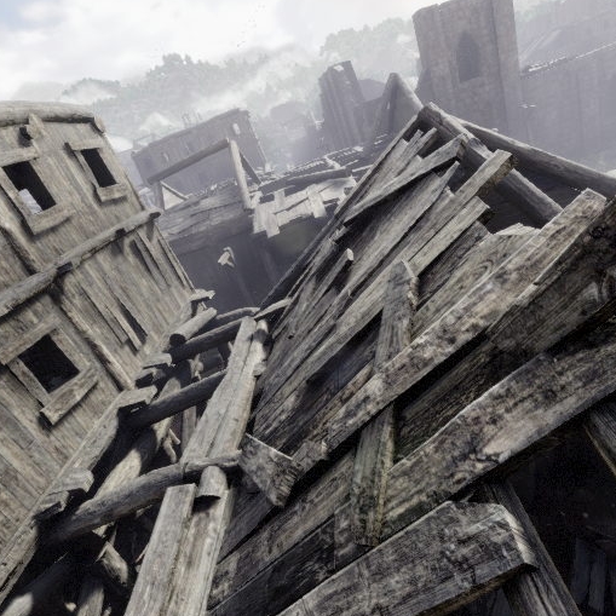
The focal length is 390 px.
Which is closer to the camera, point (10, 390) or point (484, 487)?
point (484, 487)

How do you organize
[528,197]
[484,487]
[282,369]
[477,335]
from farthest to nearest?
[528,197], [282,369], [477,335], [484,487]

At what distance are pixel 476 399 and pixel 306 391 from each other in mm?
2614

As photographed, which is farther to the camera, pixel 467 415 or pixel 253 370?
pixel 253 370

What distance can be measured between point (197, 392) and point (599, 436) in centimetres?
681

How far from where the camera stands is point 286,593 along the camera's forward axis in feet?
9.34

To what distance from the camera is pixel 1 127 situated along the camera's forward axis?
7.18 metres

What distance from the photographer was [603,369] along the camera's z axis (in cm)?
165

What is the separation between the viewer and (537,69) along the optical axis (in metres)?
25.3

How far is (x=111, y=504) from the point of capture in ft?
18.2

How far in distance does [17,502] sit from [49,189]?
5.65m

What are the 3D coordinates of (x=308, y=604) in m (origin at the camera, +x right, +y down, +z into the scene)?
(0.00, 1.87, 2.53)

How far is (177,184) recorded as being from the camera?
39758mm

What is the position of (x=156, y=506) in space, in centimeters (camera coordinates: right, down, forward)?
(-417, 547, 1102)

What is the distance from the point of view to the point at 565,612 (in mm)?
1437

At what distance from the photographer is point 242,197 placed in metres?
18.1

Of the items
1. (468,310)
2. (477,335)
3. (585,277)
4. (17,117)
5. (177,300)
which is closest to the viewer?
(585,277)

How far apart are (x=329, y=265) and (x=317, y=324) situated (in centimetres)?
155

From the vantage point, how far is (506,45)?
24.6 m

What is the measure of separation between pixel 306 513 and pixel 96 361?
614 centimetres

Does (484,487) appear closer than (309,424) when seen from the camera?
Yes

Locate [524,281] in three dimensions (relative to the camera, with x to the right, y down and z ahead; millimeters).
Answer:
(1321, -166, 2331)

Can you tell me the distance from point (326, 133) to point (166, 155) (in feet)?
69.2
